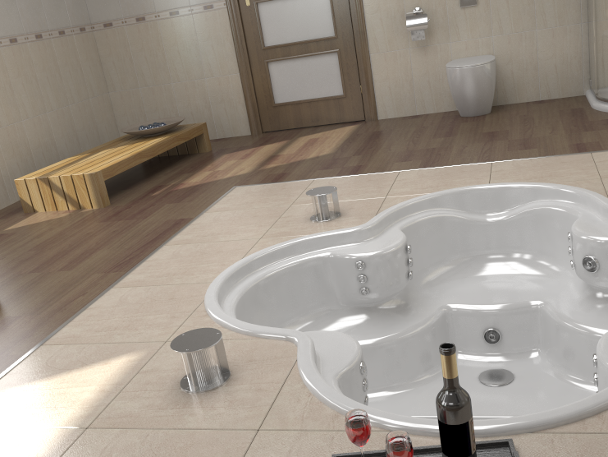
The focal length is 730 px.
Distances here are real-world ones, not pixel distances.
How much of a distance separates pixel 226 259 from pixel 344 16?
3.07 meters

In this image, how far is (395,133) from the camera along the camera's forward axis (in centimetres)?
512

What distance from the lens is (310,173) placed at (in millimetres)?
4401

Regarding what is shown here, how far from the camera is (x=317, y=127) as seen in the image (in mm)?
5858

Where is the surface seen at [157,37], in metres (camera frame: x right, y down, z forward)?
(-1.20, -1.55, 6.00)

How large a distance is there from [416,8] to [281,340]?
378cm

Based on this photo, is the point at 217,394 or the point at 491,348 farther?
the point at 491,348

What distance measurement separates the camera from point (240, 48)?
5.83 metres

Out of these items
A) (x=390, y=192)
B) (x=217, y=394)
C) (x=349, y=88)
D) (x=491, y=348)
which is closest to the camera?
(x=217, y=394)

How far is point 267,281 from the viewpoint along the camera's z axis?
3021 millimetres

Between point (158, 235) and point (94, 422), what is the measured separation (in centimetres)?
175

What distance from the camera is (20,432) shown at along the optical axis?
1999mm

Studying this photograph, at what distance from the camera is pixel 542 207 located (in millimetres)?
3287

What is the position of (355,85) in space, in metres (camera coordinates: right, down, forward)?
(0.40, -1.11, 5.72)

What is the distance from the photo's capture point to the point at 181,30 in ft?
19.4

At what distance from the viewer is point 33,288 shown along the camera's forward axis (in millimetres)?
3190

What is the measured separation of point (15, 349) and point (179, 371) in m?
0.74

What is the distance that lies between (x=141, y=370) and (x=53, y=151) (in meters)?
3.67

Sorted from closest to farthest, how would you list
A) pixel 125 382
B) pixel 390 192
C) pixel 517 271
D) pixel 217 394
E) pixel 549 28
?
1. pixel 217 394
2. pixel 125 382
3. pixel 517 271
4. pixel 390 192
5. pixel 549 28

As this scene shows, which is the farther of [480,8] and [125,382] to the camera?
[480,8]

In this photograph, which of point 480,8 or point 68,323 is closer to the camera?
point 68,323

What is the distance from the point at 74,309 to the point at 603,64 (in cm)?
359

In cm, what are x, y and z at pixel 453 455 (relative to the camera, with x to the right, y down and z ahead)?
(30, 46, 145)
